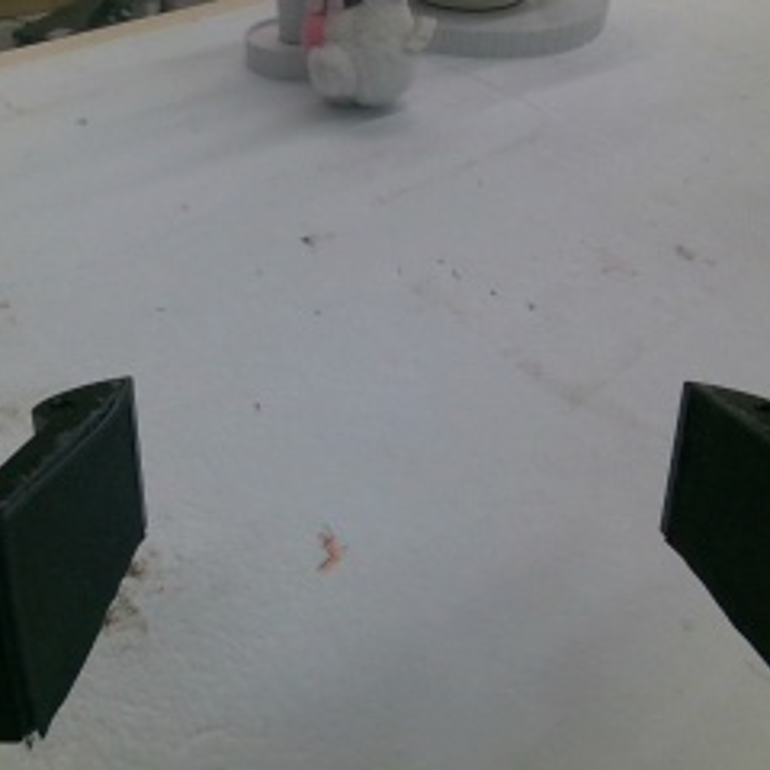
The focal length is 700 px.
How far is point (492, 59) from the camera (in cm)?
40.4
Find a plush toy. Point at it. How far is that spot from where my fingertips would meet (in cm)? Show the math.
Where the fingertips would meet: pixel (396, 431), depth ≈ 11.4 cm
Plush toy: pixel (367, 36), depth ≈ 32.1 cm
Ahead = object depth − fingertip depth = 32.1 − 11.4 = 20.7 cm
Right of the fingertips ≈ 0.4 cm
Down from the fingertips ≈ -16.9 cm
Distance = √(ahead² + right² + down²) = √(20.7² + 0.4² + (-16.9)²) = 26.7 cm
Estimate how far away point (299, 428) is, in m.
0.21
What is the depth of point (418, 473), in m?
0.20
